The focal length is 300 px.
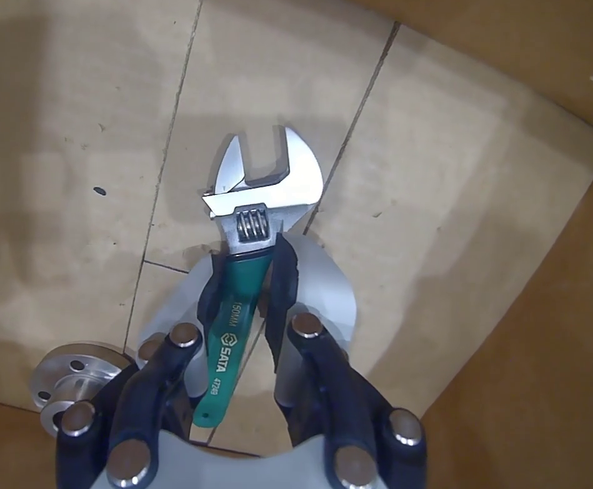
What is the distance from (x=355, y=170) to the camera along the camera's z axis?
4.83 inches

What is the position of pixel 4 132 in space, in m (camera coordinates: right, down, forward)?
(-0.108, -0.043, 0.094)

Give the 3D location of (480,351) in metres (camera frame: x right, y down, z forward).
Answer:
(0.099, 0.058, 0.171)

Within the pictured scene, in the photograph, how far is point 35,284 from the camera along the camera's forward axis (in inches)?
4.61

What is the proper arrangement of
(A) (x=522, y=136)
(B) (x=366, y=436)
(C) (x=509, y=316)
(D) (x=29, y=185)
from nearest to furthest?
(B) (x=366, y=436)
(D) (x=29, y=185)
(A) (x=522, y=136)
(C) (x=509, y=316)

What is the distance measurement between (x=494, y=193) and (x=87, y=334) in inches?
7.80

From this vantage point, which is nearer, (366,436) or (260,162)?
(366,436)

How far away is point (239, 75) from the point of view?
0.337 feet

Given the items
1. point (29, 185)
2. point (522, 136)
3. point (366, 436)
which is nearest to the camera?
point (366, 436)

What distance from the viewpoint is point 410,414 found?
0.074 m

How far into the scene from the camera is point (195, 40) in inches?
3.80

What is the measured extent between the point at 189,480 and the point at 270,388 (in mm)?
119

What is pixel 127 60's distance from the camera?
0.095 m

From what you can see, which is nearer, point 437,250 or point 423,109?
point 423,109

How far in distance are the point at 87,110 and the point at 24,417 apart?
0.170 m

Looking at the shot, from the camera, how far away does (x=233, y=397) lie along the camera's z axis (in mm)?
161

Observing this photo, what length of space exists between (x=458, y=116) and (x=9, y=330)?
0.723ft

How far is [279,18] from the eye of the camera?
0.099m

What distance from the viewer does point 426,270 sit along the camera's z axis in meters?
0.147

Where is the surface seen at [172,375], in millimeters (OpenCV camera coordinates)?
(-33, 34, 72)

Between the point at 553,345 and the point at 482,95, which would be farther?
the point at 553,345

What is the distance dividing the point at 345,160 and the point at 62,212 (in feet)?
0.378

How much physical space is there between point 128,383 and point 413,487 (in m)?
0.068
